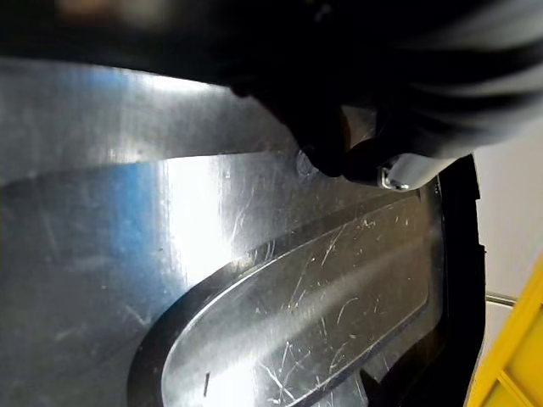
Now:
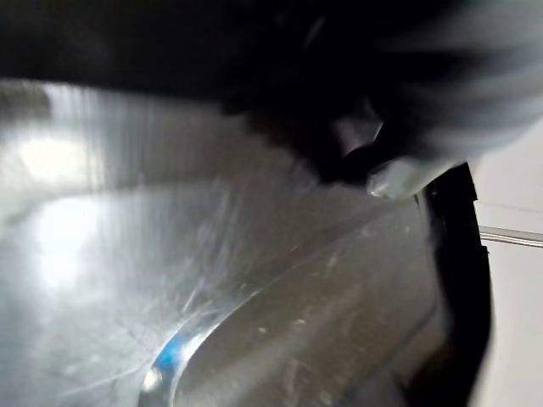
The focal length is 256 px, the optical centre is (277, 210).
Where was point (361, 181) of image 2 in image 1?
on the gripper
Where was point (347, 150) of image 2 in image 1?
on the gripper
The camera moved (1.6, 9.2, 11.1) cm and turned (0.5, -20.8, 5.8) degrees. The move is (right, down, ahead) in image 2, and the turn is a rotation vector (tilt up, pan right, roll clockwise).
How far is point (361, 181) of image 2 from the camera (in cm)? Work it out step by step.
Same point in image 1: it moves with the camera, so can't triangulate
Depth ~ 9.9 cm
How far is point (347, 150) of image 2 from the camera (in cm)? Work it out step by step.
Same point in image 1: it moves with the camera, so can't triangulate
Depth ~ 11.3 cm
